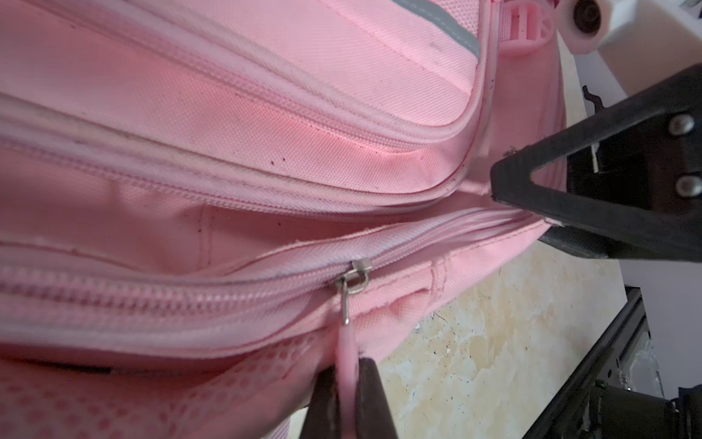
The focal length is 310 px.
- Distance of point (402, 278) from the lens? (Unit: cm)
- Around 10.4 centimetres.
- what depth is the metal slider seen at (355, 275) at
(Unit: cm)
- Around 9.4 centimetres.
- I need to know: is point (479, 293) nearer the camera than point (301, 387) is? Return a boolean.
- False
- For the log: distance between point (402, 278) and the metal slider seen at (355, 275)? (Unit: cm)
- Around 1.9 centimetres.
